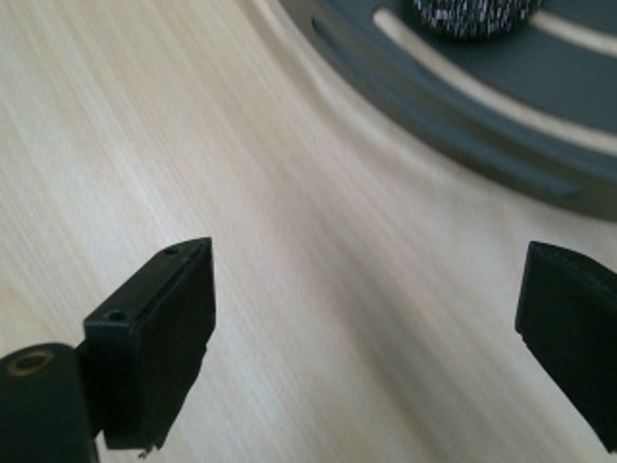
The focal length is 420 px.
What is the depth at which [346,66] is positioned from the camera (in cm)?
16.4

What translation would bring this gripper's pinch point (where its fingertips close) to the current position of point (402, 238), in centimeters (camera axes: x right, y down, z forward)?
(2.3, -0.4, 5.2)

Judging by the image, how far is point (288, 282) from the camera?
0.167 m

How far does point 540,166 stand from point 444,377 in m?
0.083

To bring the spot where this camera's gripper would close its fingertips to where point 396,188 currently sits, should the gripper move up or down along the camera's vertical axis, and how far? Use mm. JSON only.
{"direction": "up", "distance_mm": 24}

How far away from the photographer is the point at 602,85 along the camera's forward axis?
161 millimetres

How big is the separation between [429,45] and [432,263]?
0.297ft

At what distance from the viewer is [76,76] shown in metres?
0.189

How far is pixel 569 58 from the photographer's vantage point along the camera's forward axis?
0.164 meters

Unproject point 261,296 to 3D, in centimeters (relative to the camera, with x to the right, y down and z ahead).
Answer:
(-1.9, 2.6, 16.7)

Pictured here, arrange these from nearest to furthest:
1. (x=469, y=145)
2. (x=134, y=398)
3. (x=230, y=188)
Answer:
(x=134, y=398), (x=469, y=145), (x=230, y=188)

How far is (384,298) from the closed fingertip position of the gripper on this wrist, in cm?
5.6

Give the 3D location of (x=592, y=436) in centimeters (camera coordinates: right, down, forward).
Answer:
(10.4, 7.5, 14.7)

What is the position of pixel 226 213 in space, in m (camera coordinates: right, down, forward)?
(-0.033, -0.008, 0.173)

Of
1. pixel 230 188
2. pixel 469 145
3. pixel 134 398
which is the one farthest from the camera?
pixel 230 188

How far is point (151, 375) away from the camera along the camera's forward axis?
7.0cm

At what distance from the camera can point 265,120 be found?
0.578ft

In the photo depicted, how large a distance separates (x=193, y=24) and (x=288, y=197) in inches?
3.53

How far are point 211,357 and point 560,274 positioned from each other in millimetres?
130

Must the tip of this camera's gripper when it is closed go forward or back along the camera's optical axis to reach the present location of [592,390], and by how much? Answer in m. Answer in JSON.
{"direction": "back", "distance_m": 0.039}

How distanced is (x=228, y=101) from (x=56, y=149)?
7.8cm

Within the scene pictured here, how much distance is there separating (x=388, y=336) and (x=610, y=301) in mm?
97

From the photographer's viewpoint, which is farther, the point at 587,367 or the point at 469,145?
the point at 469,145

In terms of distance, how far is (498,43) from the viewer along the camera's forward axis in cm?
16.9

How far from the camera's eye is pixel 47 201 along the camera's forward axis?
18.3cm

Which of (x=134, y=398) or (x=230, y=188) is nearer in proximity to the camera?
(x=134, y=398)
